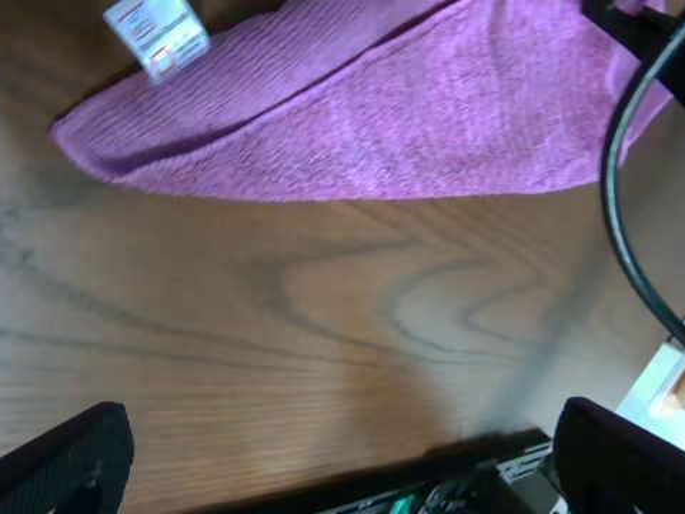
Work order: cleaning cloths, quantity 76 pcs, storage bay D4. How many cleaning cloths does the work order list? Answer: 76 pcs
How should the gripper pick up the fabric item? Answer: Pinch a fold gently and lift.
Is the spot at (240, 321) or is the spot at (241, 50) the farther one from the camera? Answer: the spot at (240, 321)
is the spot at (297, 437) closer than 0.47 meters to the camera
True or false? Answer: true
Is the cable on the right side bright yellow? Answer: No, it's black.
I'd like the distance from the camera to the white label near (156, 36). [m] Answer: 0.127 meters
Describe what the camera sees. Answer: A purple cloth with a white printed tag lies on a brown wood-grain surface. A black cable curves down the right side, and two dark gripper fingers show at the lower corners. Part of some dark equipment is visible along the bottom edge.
